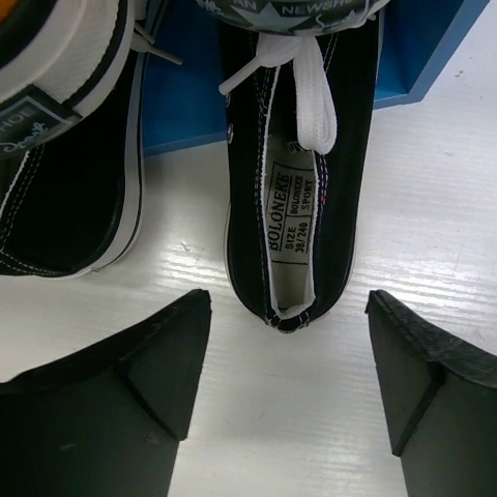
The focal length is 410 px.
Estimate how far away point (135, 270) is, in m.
0.225
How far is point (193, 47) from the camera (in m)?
0.228
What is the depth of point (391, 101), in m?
0.234
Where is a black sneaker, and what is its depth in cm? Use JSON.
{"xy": [295, 188], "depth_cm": 17.1}
